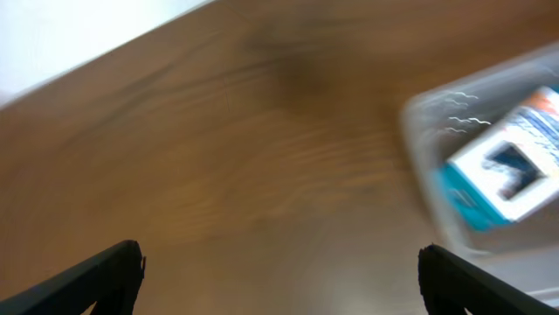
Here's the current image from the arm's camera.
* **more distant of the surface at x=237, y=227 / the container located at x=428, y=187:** the surface at x=237, y=227
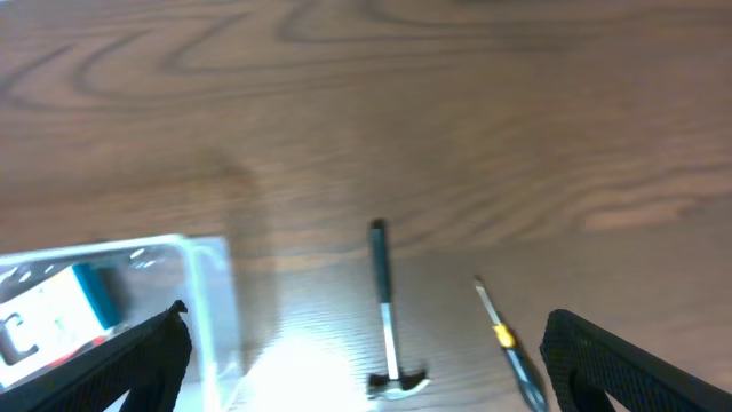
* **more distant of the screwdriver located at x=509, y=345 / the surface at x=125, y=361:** the screwdriver located at x=509, y=345
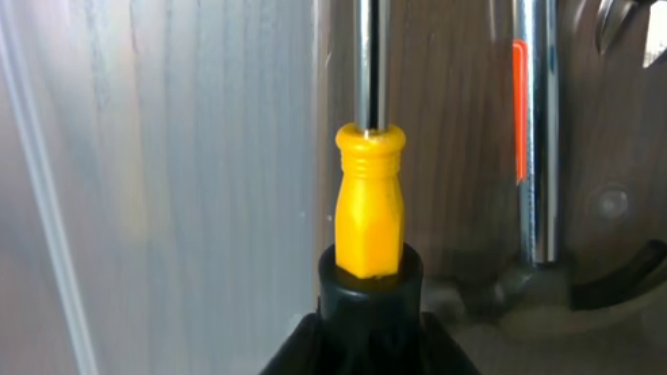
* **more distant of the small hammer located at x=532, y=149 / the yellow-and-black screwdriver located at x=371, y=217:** the small hammer
